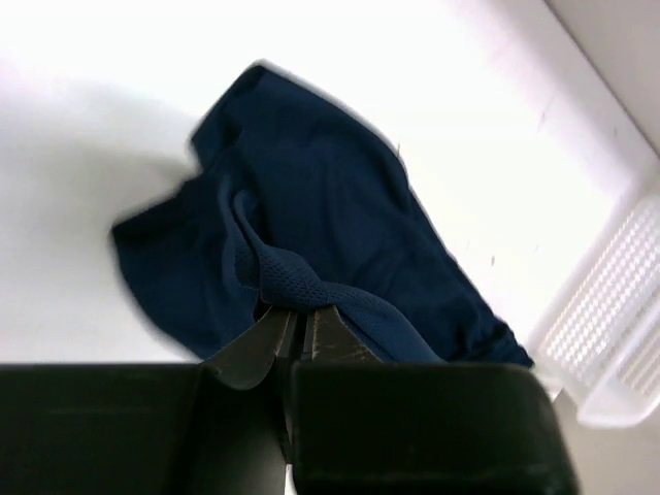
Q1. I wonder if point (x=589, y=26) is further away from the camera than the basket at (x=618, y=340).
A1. No.

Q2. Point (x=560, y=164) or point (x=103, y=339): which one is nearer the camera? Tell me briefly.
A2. Going with point (x=103, y=339).

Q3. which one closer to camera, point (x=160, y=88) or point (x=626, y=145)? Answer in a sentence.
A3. Pretty sure it's point (x=160, y=88).

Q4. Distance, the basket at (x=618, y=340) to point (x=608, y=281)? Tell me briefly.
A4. Around 0.161 meters, point to point.

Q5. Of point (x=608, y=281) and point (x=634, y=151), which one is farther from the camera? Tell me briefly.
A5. Probably point (x=608, y=281).

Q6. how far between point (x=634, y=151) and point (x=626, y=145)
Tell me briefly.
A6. Somewhere around 0.025 meters.

